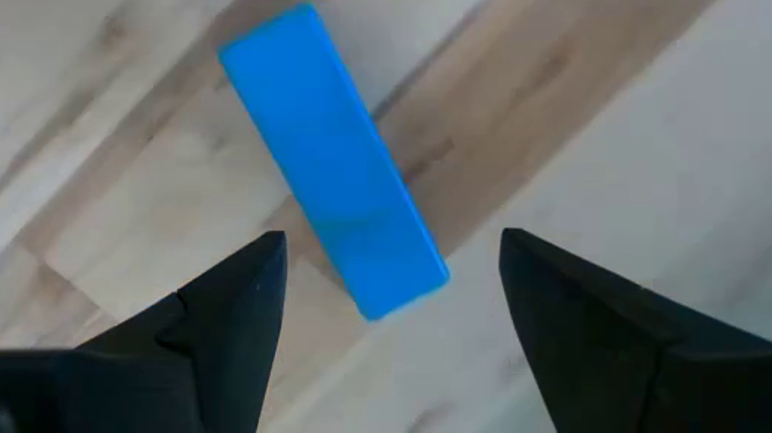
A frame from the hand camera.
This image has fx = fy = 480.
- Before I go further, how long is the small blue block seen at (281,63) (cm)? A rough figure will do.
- 7 centimeters, roughly.
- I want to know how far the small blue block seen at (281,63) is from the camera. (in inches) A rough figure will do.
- Around 4 inches.
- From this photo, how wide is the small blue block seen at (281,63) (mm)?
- That'd be about 24 millimeters.
